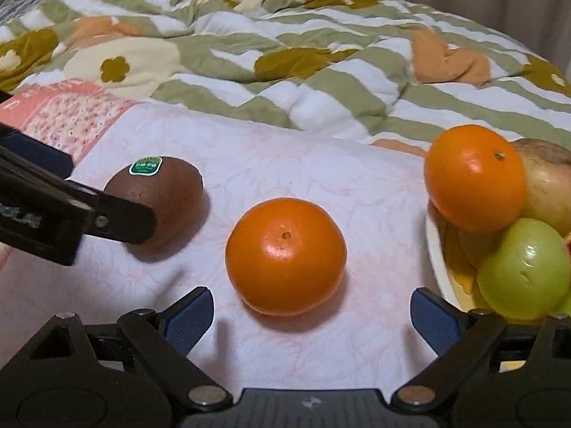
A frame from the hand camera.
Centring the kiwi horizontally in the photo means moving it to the right.
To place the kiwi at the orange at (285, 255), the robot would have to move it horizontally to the right in the image.
